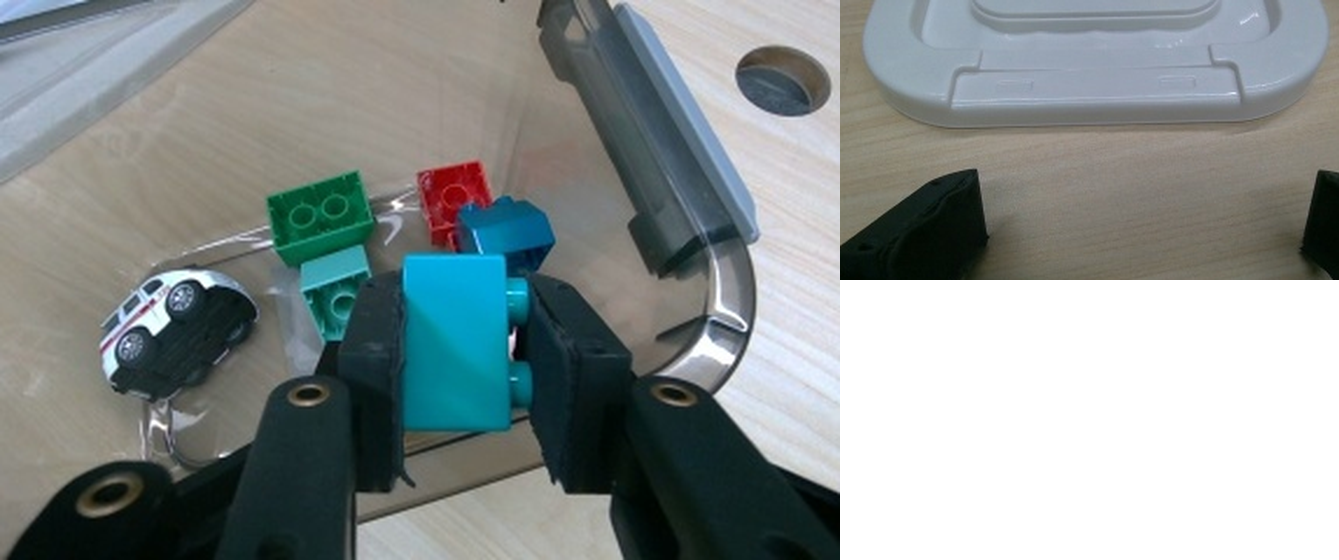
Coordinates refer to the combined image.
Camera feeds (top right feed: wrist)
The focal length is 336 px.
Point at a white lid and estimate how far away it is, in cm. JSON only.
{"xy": [1096, 97], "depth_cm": 10.9}
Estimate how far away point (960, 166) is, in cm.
11.1
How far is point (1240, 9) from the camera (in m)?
0.133
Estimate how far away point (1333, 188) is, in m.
0.076
